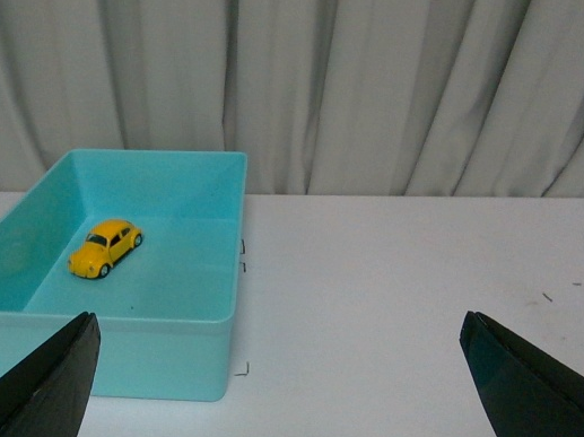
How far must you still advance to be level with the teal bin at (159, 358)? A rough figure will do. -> Approx. 16 centimeters
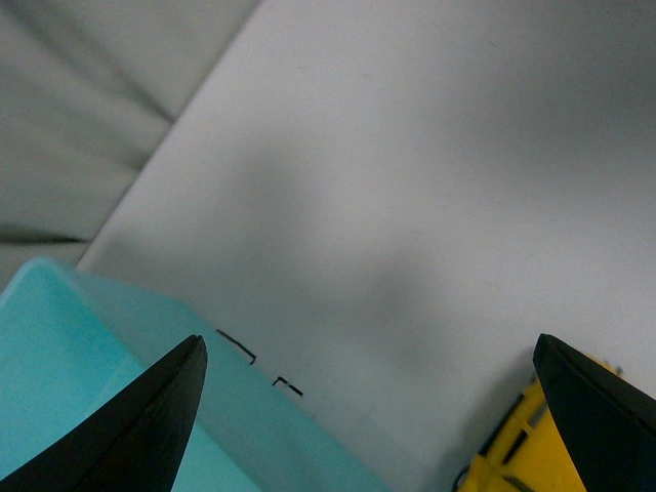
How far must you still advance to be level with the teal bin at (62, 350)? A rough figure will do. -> Approx. 9 centimeters
